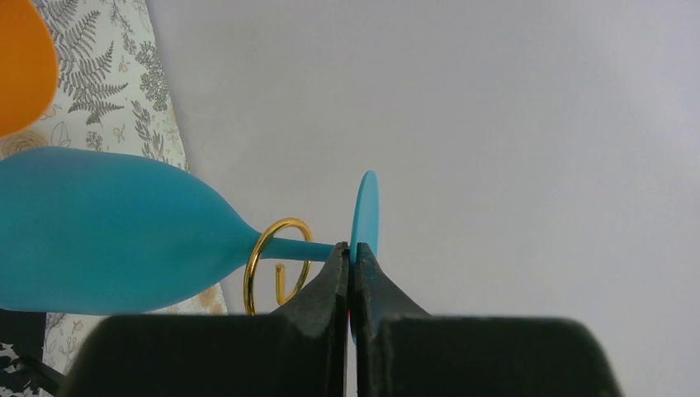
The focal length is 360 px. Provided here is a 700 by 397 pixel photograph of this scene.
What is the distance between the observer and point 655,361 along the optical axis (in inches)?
16.01

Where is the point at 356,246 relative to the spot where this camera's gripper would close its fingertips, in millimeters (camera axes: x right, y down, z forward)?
(2, -2, -18)

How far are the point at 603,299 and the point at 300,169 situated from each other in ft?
1.25

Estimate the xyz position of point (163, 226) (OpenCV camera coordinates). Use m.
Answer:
(-0.079, 0.010, 0.149)

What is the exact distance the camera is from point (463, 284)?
0.44m

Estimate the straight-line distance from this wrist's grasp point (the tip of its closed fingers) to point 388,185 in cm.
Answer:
27.6

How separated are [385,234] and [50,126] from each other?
35.9cm

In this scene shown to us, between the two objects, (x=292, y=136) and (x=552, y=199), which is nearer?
(x=552, y=199)

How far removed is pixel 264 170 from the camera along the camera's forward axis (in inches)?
18.30

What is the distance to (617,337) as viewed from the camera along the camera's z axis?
408mm

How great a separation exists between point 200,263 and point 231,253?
1.4cm

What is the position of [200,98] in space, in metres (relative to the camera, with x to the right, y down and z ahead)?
(-0.196, -0.134, 0.454)

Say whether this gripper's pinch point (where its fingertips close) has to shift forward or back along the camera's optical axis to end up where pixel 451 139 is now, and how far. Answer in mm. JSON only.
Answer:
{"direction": "forward", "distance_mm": 230}

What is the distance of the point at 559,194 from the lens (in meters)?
0.37

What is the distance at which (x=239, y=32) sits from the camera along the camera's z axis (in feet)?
1.33

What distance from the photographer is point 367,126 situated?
1.316ft

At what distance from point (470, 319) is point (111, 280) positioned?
0.524ft

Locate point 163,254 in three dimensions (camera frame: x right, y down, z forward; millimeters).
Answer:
(-80, 22, 148)

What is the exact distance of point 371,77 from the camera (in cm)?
38.0

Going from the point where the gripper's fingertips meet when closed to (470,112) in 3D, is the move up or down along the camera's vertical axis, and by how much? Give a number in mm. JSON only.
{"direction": "up", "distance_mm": 110}

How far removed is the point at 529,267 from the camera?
40.8 centimetres

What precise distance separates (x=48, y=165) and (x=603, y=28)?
405 mm

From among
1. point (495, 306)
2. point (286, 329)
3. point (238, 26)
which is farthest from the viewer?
point (495, 306)

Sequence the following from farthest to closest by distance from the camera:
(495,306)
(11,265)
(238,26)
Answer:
(495,306)
(238,26)
(11,265)

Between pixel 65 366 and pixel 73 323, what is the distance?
0.04 m

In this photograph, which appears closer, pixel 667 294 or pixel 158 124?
pixel 667 294

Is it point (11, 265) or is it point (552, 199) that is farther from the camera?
point (552, 199)
